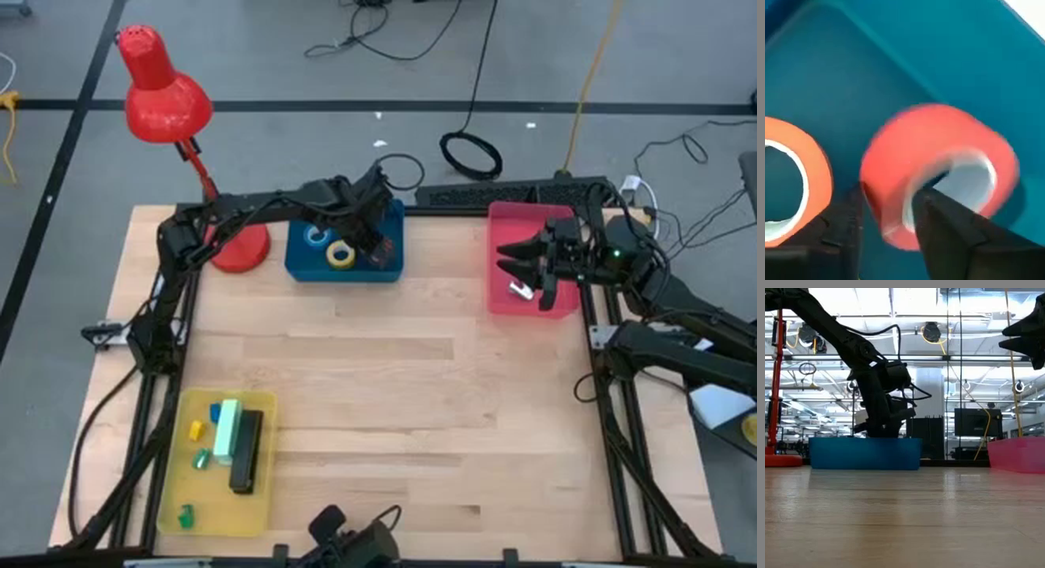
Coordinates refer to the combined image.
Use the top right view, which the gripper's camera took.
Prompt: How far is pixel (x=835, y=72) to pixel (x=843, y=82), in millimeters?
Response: Somewhere around 6mm.

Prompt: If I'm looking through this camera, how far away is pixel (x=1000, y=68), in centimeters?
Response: Maybe 10.1cm.

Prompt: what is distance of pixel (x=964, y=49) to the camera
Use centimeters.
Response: It's 10.4cm away.

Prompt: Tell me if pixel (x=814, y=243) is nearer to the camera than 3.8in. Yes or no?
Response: Yes.

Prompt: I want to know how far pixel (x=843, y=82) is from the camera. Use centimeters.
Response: Its depth is about 13.0cm.

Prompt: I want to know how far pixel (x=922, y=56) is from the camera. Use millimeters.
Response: Estimated at 124mm.

